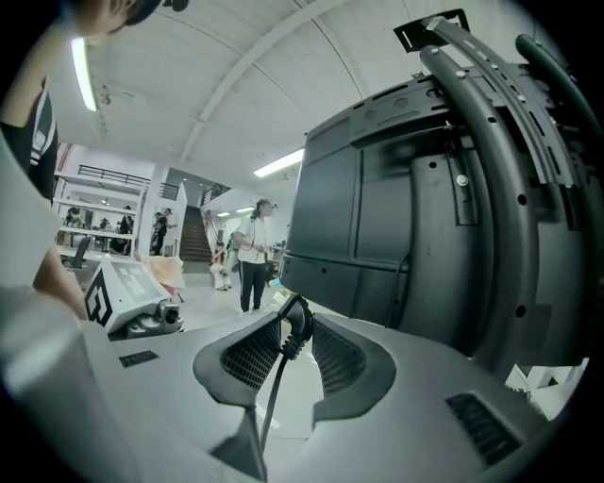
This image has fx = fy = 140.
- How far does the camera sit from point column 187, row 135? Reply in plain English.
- Looking through the camera, point column 187, row 135 is about 1.79 m away.
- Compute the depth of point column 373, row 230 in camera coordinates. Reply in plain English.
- The distance between the lens and point column 373, row 230 is 0.28 m.
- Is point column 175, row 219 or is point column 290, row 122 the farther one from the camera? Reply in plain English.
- Between point column 175, row 219 and point column 290, row 122, the one lying at greater depth is point column 175, row 219.
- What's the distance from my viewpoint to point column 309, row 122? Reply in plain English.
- The distance from the camera to point column 309, row 122 comes out to 1.62 m.
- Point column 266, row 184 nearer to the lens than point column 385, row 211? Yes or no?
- no
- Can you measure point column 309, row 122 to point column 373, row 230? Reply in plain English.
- From point column 309, row 122 to point column 373, row 230 it is 2.10 m.
